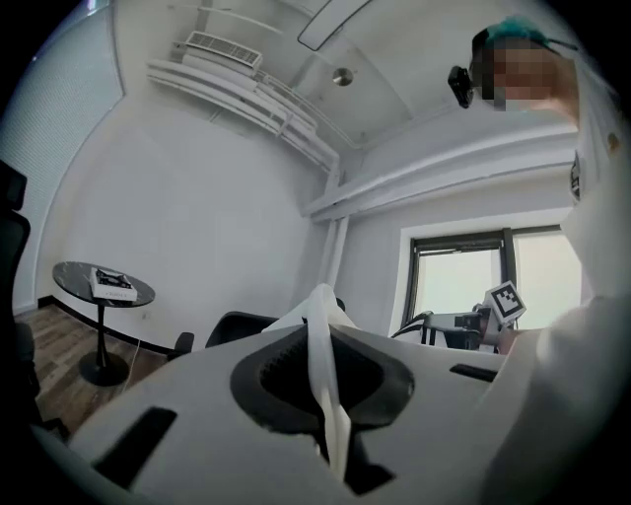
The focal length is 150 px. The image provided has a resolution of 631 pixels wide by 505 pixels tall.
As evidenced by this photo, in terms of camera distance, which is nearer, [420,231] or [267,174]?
[420,231]

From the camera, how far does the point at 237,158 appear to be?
1.553 m

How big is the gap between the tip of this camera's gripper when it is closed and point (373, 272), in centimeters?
147.2

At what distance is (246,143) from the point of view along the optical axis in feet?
5.327

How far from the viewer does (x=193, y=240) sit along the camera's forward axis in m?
1.264

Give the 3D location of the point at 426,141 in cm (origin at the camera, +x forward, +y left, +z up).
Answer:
(119.8, -123.0, 122.1)

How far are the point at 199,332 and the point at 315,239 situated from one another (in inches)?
73.76

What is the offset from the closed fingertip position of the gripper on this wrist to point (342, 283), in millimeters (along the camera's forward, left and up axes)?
(1570, -304, -321)

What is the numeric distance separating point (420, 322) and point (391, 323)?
44.41 inches

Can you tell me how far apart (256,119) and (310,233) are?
167.8 cm

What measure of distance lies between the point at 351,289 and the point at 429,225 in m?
1.019

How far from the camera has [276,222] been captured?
1.833m

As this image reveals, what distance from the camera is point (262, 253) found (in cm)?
170.1

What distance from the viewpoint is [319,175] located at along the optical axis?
2326mm

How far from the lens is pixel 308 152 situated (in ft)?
5.902

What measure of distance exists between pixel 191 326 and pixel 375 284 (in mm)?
1923

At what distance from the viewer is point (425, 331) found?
232 mm

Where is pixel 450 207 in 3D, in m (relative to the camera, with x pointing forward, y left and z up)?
(1.066, -1.238, 0.403)

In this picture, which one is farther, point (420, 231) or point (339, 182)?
point (339, 182)

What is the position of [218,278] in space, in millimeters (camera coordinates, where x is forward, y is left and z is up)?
(1389, 1020, -288)

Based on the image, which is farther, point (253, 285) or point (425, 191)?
point (253, 285)

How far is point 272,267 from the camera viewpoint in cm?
176.3

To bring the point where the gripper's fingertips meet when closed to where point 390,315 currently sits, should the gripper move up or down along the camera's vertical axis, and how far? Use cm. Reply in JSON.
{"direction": "down", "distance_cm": 50.9}

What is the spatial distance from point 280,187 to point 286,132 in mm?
730

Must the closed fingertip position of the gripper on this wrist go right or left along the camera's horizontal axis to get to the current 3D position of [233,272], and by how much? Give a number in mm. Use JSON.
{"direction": "left", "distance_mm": 901}

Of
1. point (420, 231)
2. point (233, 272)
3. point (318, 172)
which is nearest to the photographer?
point (420, 231)

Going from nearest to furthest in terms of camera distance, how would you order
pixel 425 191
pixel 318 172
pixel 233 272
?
1. pixel 425 191
2. pixel 233 272
3. pixel 318 172
